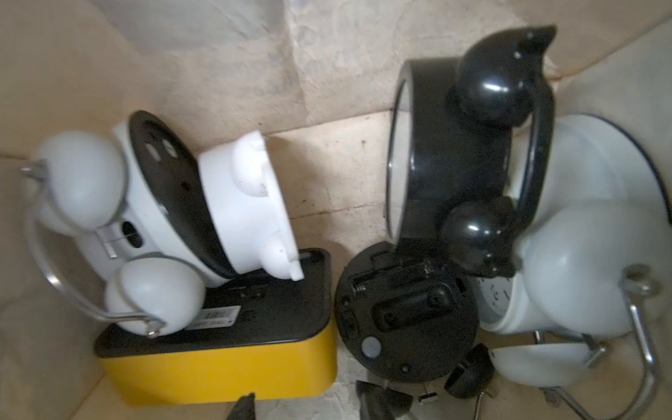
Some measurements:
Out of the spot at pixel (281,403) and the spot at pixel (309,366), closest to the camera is the spot at pixel (309,366).
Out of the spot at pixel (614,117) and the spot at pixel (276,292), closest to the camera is the spot at pixel (614,117).
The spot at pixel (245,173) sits 15.2 cm from the camera.
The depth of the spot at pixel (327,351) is 17.1 cm.
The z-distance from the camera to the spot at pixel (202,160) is 17.0 cm.
